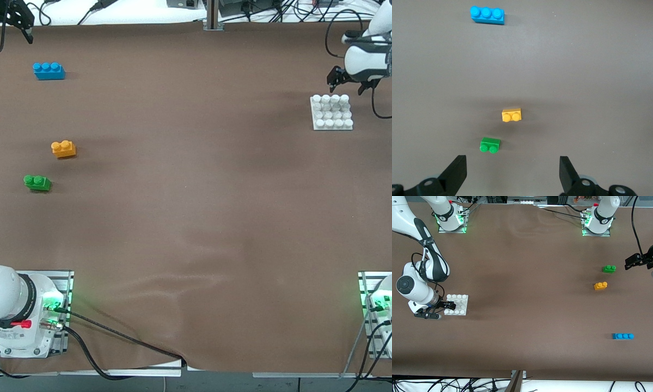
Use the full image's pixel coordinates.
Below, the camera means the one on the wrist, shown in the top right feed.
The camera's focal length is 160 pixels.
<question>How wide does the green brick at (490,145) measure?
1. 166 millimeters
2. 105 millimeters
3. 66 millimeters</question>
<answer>3.</answer>
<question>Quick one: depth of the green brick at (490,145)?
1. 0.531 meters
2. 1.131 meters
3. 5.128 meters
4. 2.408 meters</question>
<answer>1.</answer>
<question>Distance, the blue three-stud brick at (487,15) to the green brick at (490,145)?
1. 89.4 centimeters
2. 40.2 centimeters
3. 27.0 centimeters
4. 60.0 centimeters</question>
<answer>2.</answer>
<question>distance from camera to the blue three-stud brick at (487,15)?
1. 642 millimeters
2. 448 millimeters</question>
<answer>2.</answer>
